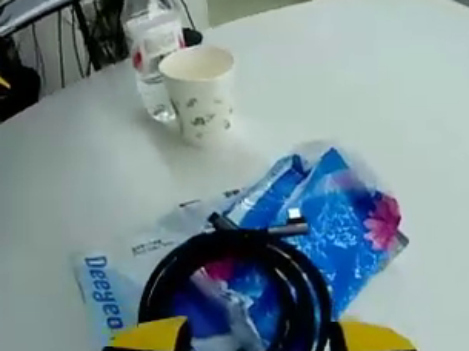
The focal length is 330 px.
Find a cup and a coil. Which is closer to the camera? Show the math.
Cup: pixel (200, 93), depth ≈ 26.5 cm
Coil: pixel (308, 288), depth ≈ 16.0 cm
Comparison: 16.0 < 26.5
Answer: coil
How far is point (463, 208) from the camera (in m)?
0.243
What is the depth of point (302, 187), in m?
0.222
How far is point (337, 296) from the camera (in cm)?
18.3
